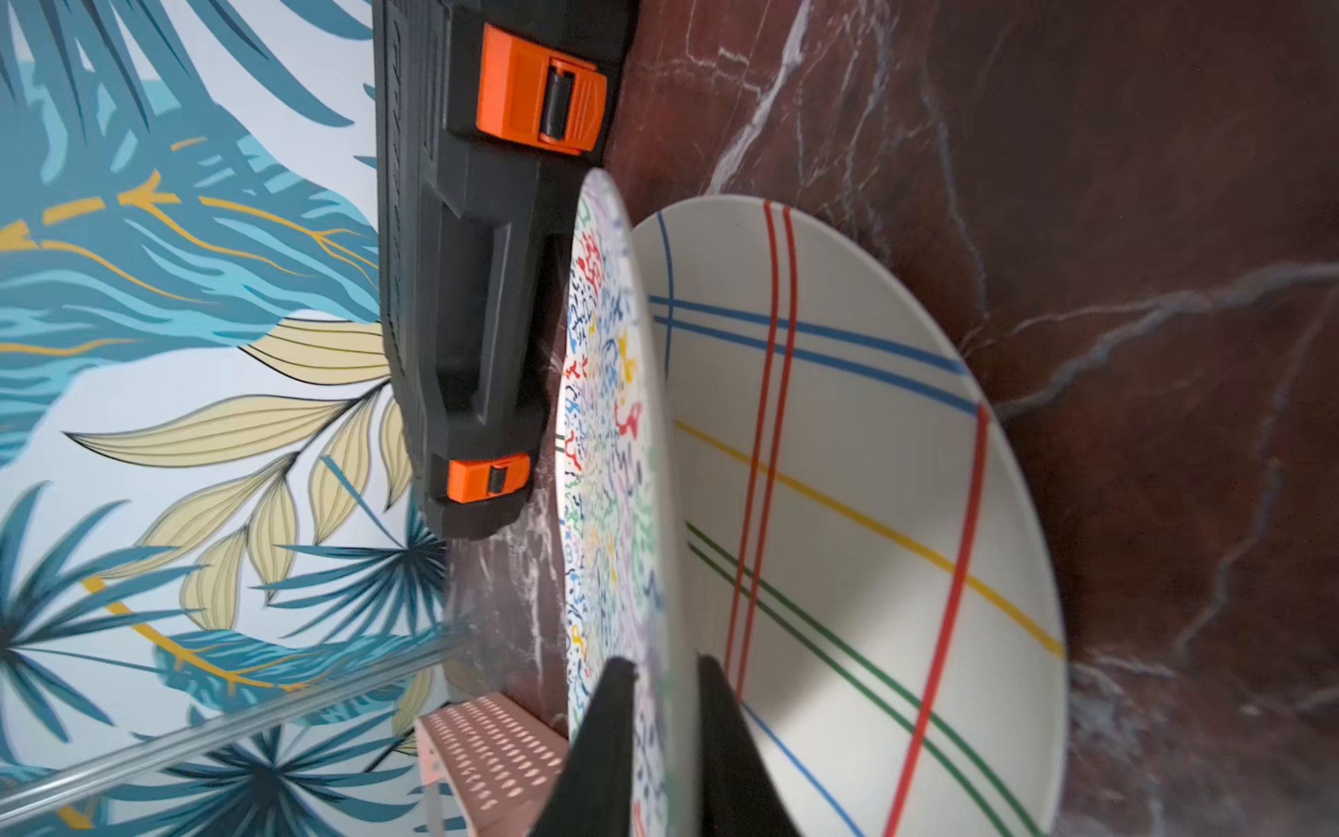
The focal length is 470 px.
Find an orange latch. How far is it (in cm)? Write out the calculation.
Position in the image: (541, 91)
Edges: (480, 77), (603, 110)
Apparent size = sqrt((603 - 480)**2 + (110 - 77)**2) = 127 px
Actual size ~ 5.4 cm
Depth = focal length * actual size / apparent size = 470 * 5.4 / 127 = 20.0 cm
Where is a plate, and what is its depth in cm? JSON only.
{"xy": [890, 652], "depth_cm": 13.2}
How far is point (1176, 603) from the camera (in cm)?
8.8
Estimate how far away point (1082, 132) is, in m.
0.09
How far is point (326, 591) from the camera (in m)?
0.72
